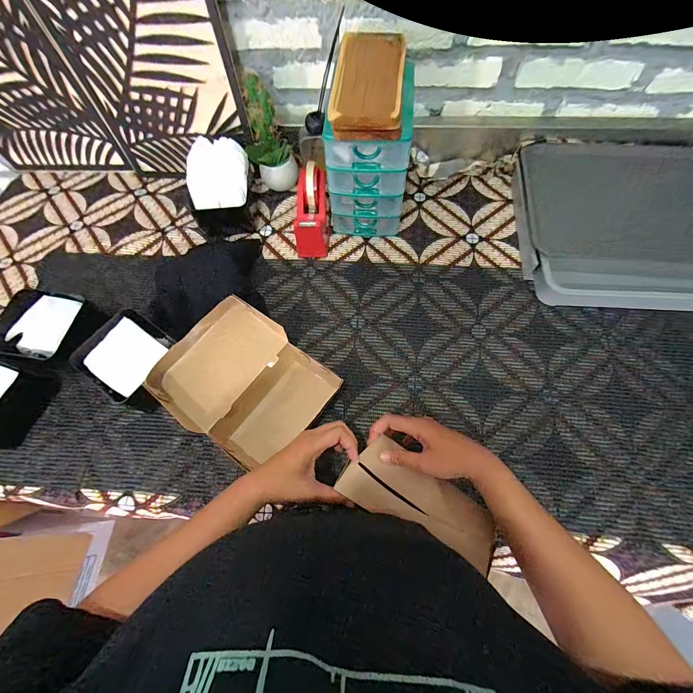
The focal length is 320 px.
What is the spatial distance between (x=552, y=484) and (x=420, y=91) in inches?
28.23

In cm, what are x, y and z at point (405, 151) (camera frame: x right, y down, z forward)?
(9.2, -29.9, 49.4)

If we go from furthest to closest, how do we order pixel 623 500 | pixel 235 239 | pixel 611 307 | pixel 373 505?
pixel 235 239, pixel 611 307, pixel 623 500, pixel 373 505

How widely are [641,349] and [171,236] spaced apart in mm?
896

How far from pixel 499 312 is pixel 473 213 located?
0.23m

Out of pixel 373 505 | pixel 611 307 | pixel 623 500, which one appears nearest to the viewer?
pixel 373 505

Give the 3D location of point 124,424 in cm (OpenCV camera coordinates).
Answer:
(-35.8, 12.6, 51.7)

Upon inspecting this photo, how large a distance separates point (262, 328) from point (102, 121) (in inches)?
23.51

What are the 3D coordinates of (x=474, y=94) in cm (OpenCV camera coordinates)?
(24.6, -48.3, 61.4)

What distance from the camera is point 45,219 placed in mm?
715

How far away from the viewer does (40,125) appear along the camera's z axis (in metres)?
0.67

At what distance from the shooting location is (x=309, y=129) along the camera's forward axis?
61.5 cm

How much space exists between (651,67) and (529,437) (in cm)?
65.6

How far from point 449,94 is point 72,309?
791mm

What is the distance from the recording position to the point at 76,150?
28.29 inches

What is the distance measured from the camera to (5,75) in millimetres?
590

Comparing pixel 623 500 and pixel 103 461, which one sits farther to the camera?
pixel 103 461

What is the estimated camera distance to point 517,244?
2.071 feet

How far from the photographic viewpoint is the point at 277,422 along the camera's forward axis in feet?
1.71

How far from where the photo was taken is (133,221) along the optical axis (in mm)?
700

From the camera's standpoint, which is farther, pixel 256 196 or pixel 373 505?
pixel 256 196

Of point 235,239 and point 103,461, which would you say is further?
point 235,239

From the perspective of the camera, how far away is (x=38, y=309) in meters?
0.53
